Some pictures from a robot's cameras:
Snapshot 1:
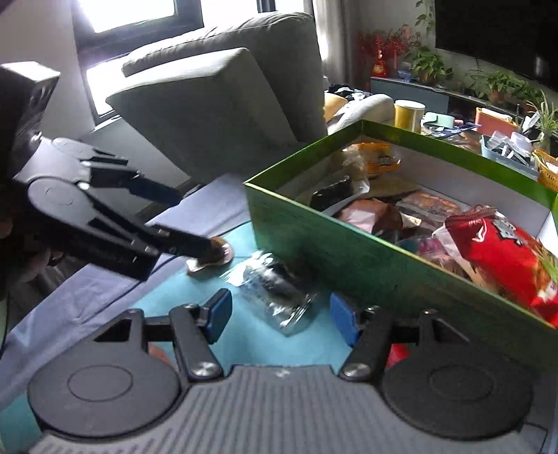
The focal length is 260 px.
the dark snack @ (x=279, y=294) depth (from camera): 20 centimeters
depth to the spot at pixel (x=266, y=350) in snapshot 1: 16 centimeters
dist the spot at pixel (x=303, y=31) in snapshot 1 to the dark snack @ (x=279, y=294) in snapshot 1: 42 centimeters
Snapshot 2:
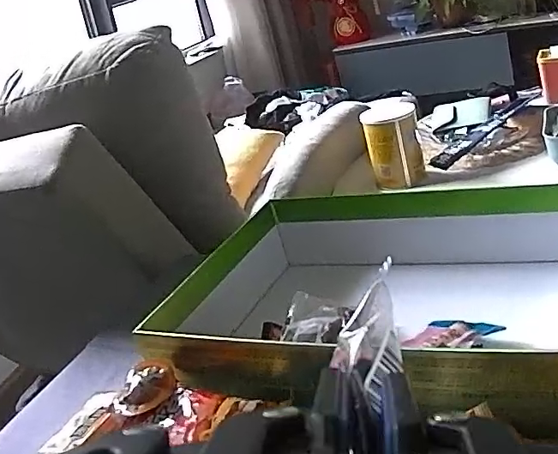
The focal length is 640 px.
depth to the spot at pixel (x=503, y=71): 222 centimeters
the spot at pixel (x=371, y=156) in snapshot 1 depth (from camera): 25 centimeters
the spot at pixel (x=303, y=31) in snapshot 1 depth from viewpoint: 34 centimeters
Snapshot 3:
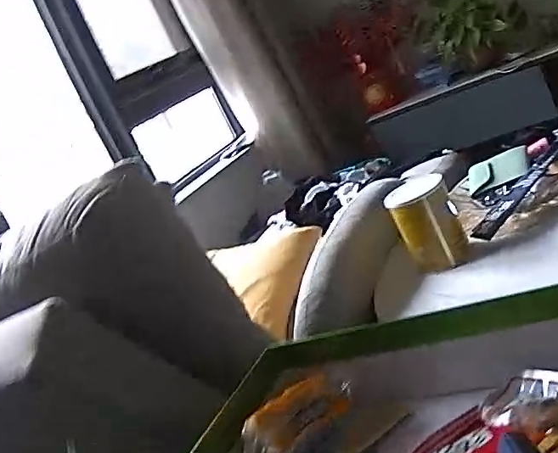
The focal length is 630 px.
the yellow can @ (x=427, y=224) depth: 83 centimeters
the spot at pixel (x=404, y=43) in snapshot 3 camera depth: 231 centimeters
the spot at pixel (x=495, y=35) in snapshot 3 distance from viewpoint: 209 centimeters
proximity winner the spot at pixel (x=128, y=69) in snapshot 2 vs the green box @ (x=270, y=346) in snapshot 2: The green box @ (x=270, y=346) in snapshot 2
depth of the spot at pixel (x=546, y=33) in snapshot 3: 212 centimeters
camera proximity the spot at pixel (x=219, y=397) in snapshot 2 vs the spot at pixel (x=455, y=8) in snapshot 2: The spot at pixel (x=219, y=397) in snapshot 2
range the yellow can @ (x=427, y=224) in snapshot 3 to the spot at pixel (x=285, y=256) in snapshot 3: 37 centimeters
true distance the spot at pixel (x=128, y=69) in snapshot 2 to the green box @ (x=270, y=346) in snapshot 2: 40 centimeters
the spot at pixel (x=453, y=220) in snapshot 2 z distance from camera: 50 centimeters
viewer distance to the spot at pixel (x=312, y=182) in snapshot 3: 177 centimeters
